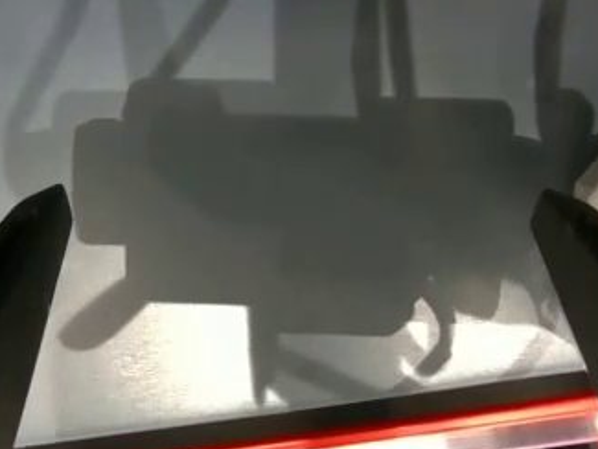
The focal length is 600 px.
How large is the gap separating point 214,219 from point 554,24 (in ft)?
0.307

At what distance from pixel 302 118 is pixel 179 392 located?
0.273ft

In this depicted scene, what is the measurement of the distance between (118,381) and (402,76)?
111 mm

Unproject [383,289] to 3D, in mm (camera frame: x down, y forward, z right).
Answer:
(17, 164, 22)

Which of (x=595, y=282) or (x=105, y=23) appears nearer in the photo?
(x=595, y=282)

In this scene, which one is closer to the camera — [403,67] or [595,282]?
[595,282]

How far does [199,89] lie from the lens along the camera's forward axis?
5.85 inches

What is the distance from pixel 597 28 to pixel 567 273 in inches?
2.46

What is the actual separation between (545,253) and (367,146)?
0.048m

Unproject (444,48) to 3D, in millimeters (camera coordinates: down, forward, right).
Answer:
(-41, 148, 34)

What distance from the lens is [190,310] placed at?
16.3cm

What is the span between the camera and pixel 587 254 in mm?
113

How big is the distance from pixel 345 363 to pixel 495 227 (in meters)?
0.054

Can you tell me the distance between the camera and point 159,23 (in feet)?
0.474

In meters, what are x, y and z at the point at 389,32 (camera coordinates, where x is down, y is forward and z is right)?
(-0.045, 0.146, 0.021)

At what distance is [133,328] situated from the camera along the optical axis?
16.3cm

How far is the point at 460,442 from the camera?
0.173 m

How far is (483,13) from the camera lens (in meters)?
0.146

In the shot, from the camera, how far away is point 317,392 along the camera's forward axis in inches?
6.74

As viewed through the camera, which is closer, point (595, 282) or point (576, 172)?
point (595, 282)

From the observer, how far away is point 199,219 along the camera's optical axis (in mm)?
157
